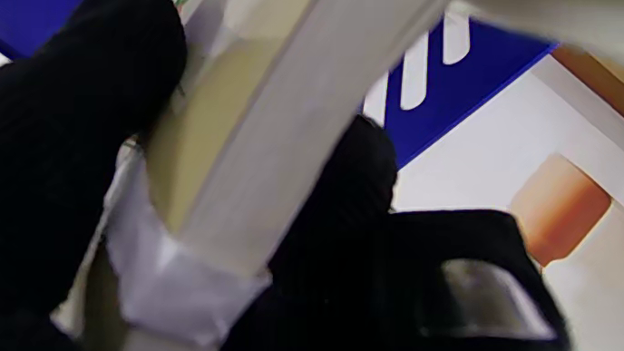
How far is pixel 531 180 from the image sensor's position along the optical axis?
505 mm

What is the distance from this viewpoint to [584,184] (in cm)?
50.6

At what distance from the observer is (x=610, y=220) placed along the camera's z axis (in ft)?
1.675

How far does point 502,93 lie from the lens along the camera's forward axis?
51.1 centimetres

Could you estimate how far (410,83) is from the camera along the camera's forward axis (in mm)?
208

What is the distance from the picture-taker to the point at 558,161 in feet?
1.661

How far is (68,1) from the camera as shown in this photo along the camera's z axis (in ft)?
0.700

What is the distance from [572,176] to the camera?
50.6 cm

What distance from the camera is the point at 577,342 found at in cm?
50.5
